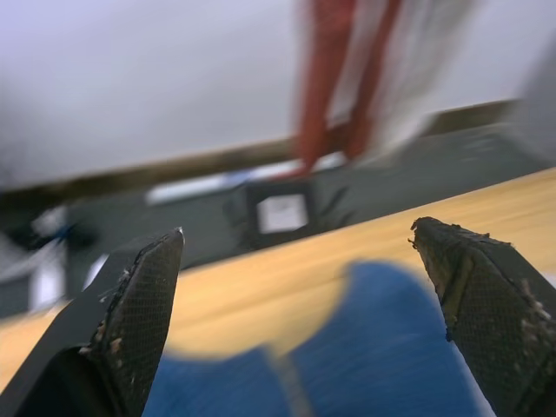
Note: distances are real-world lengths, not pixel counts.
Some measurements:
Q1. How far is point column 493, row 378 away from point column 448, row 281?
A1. 0.022 m

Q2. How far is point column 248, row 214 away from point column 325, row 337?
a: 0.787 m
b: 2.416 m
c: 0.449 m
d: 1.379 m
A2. a: 0.787 m

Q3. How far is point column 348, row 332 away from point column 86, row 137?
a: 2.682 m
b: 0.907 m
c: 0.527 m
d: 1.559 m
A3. b: 0.907 m

